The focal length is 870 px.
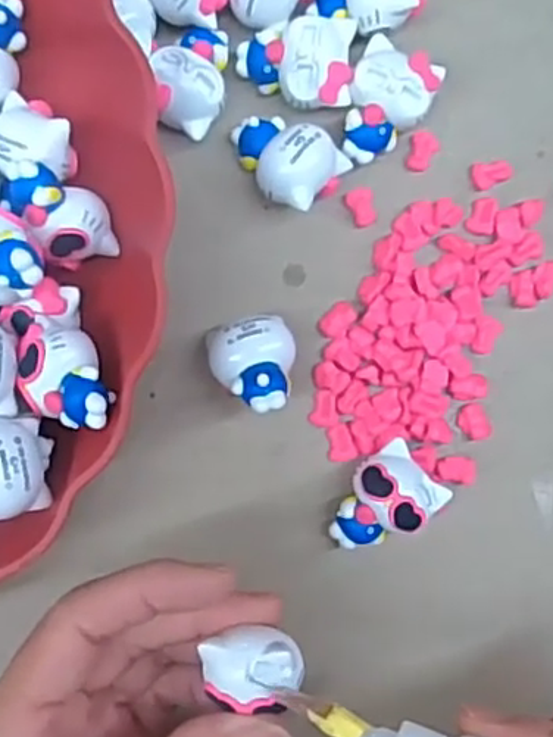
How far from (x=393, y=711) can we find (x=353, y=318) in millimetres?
125

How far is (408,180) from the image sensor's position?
286 millimetres

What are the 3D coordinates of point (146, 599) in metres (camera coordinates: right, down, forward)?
(-0.033, 0.058, 0.215)

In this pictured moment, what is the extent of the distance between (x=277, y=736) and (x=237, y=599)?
3.6 centimetres

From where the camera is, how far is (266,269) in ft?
0.918

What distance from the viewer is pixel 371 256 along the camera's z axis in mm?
283

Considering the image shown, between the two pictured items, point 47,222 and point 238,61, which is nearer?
point 47,222

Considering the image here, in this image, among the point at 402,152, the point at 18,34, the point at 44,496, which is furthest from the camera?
the point at 402,152

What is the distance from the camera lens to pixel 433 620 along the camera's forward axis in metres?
0.275

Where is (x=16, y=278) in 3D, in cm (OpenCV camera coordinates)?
(-6.8, -2.3, 22.6)

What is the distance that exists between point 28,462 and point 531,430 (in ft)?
0.524

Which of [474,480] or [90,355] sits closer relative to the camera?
[90,355]

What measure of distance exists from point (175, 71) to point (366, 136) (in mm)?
61

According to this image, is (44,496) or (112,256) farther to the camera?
(112,256)

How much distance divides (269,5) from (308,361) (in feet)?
0.352

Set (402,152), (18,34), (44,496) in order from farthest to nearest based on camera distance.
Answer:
1. (402,152)
2. (18,34)
3. (44,496)

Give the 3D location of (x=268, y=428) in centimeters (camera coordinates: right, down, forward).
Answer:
(-0.3, 2.0, 27.9)

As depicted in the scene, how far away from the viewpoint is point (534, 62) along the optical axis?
0.963 feet

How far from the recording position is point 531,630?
277 millimetres

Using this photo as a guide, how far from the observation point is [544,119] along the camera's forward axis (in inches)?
11.50

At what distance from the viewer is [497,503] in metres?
0.281

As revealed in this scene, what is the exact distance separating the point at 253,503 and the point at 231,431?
24 mm

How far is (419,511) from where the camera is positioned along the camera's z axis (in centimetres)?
25.8
